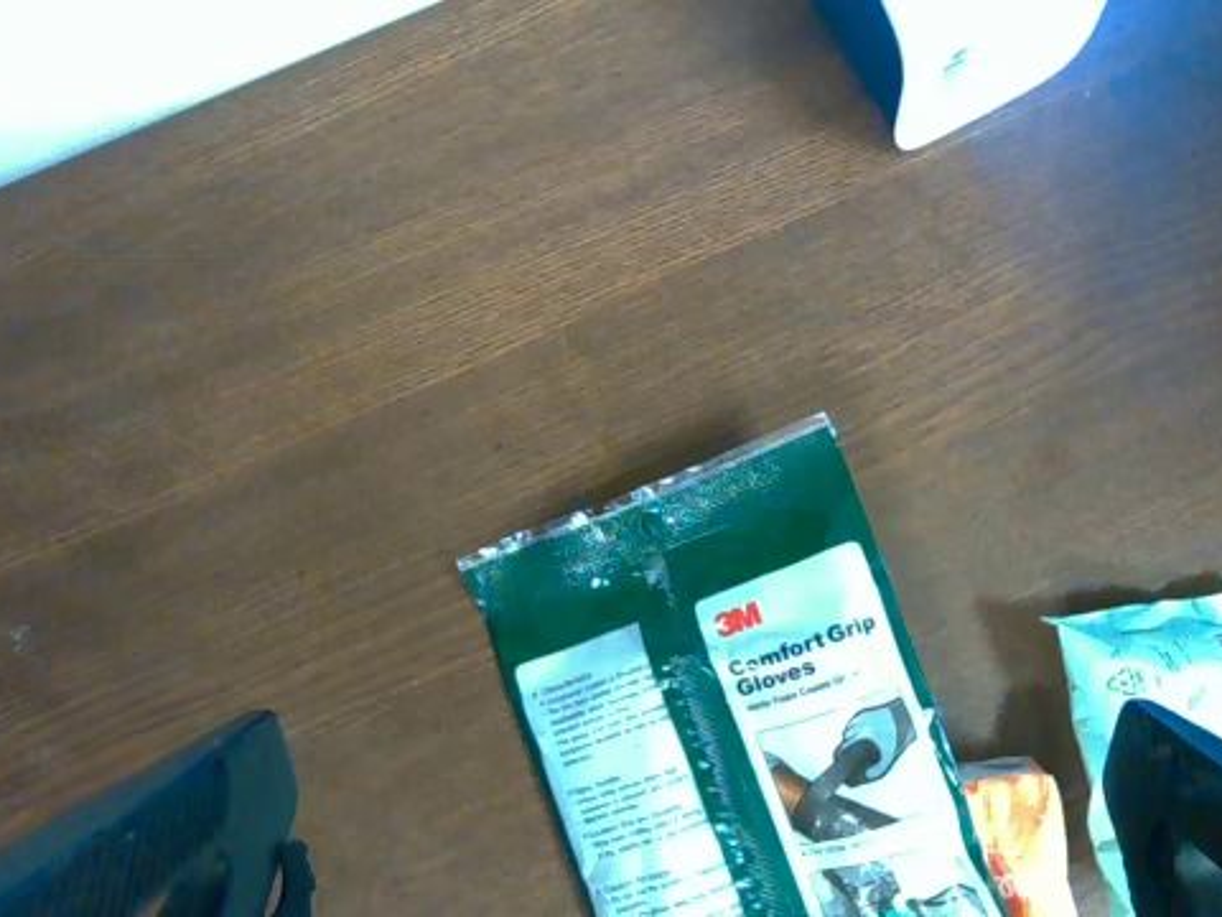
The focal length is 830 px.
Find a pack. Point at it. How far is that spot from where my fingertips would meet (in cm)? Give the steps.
Where the fingertips would meet: at (696, 753), depth ≈ 9.5 cm
Pack: at (721, 699), depth ≈ 27.4 cm
Ahead = object depth - fingertip depth = 27.4 - 9.5 = 17.9 cm
Right of the fingertips ≈ 0.6 cm
Down from the fingertips ≈ 4.5 cm
Straight-line distance = √(ahead² + right² + down²) = √(17.9² + 0.6² + 4.5²) = 18.5 cm
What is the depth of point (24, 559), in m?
0.307
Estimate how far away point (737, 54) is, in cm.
33.5
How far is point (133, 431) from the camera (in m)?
0.313
